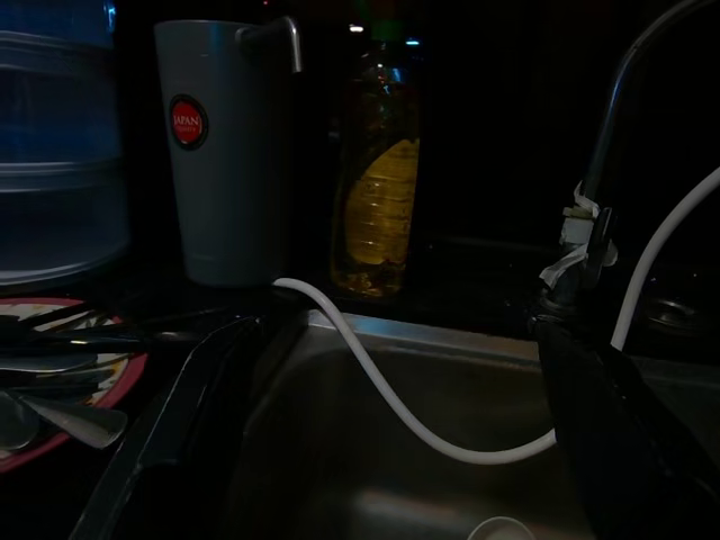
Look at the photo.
Please determine how far apart the surface at (104, 50) and the surface at (360, 270) are.
About 13.1 inches
I'd like to know which is nearer the camera: the surface at (360, 270) or the surface at (221, 335).
The surface at (221, 335)
Depth of the surface at (330, 269) from the viewer?
About 19.8 inches
